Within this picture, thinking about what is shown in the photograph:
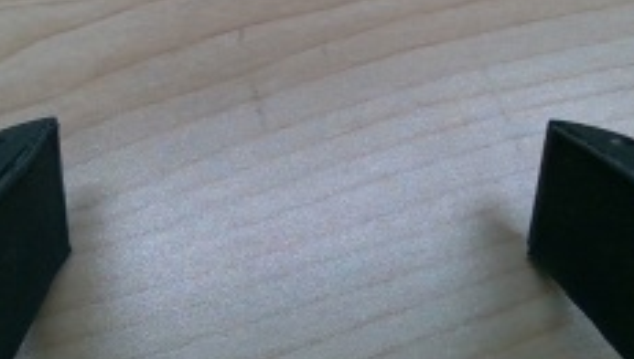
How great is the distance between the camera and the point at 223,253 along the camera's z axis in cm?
10.2

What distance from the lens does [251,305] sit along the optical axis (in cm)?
10.0

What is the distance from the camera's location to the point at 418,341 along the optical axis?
10.1 centimetres

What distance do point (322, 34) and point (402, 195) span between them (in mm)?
37

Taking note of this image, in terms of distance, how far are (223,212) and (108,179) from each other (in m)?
0.022

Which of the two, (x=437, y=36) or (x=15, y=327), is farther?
(x=437, y=36)

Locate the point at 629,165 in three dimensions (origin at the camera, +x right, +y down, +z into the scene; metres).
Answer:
(0.039, -0.002, 0.079)

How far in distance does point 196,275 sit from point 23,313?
0.101ft

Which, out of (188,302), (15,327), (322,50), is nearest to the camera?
(15,327)

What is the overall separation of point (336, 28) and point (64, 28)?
0.185 ft

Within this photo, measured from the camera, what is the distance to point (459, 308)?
0.104m

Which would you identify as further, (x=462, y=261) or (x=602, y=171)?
(x=462, y=261)

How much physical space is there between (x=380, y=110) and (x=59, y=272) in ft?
0.213

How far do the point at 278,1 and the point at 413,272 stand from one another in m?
0.061

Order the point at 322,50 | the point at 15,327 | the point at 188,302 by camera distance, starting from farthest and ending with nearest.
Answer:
the point at 322,50 → the point at 188,302 → the point at 15,327

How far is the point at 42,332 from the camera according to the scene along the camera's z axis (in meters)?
0.094

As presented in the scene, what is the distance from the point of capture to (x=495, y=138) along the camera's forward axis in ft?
0.383

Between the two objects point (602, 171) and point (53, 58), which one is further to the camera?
point (53, 58)

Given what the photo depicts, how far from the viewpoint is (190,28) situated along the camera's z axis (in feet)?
0.390

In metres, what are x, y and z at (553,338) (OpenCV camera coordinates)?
(0.038, 0.025, 0.104)

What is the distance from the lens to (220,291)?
10.0 centimetres

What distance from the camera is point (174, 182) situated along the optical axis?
0.106 m

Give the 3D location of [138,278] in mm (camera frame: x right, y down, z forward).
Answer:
(-30, 17, 99)
